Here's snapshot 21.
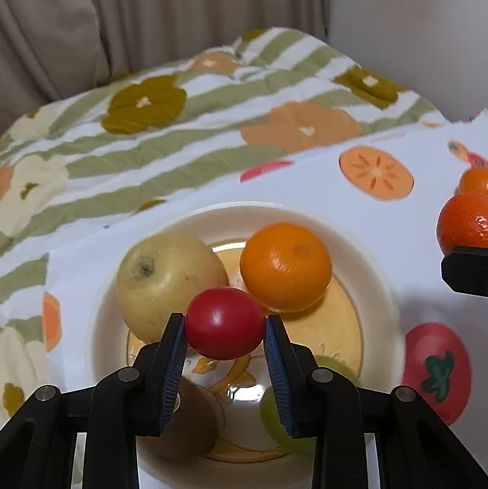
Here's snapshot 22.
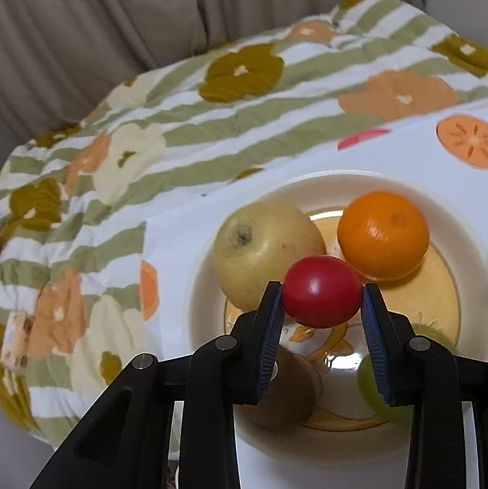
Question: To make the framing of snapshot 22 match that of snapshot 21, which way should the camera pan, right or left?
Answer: Right

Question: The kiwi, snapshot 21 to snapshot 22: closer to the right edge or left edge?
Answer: Right edge

